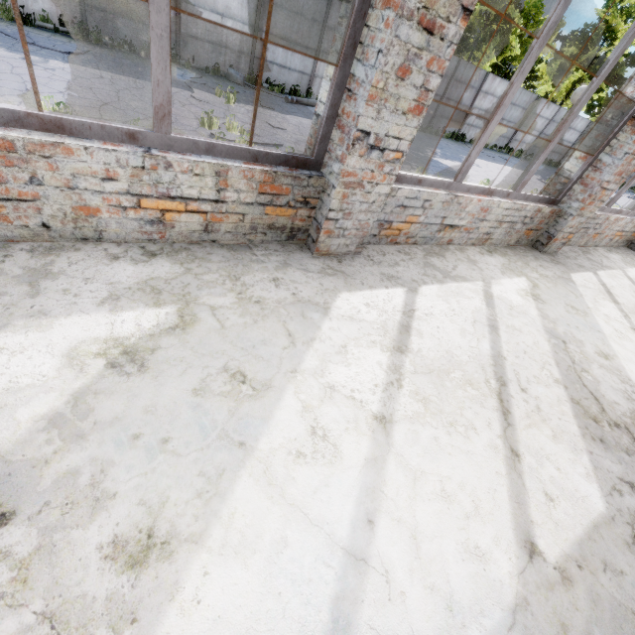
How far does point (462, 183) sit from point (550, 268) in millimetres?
2412

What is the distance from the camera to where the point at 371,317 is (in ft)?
9.02

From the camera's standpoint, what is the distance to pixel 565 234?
5.32 meters

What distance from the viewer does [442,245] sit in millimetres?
4355

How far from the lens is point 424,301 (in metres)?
3.19

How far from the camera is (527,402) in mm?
2561

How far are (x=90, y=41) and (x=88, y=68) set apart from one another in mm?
3676

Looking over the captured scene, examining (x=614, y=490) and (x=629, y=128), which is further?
(x=629, y=128)

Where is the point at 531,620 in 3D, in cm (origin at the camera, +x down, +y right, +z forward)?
(141, 99, 147)

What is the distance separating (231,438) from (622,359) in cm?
433

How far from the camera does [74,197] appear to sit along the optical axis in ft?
6.97

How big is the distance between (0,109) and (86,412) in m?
1.76

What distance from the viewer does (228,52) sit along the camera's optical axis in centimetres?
1345

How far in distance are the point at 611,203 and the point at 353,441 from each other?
732 centimetres

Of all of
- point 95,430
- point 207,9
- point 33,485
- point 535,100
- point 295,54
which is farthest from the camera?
point 535,100

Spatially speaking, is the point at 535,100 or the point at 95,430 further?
the point at 535,100

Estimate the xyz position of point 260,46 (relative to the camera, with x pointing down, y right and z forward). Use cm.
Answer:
(-1177, -247, 1377)

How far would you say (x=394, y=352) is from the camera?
2.51 metres

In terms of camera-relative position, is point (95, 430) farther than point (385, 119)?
No

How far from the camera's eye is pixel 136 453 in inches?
58.1

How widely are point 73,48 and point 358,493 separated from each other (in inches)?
573

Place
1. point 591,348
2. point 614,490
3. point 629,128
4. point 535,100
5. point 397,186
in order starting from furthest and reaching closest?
1. point 535,100
2. point 629,128
3. point 591,348
4. point 397,186
5. point 614,490

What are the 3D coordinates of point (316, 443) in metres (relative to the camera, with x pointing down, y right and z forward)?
(0.70, -0.01, 1.78)
